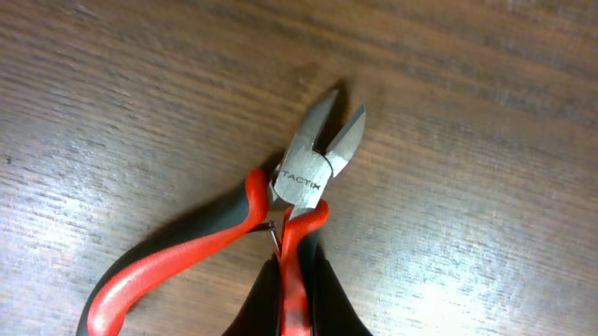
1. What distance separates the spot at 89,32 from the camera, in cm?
7.4
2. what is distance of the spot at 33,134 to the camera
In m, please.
0.083
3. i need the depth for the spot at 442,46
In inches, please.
2.9
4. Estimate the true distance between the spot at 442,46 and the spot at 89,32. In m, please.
0.087
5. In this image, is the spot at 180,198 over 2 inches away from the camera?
Yes
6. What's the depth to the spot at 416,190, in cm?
8.7
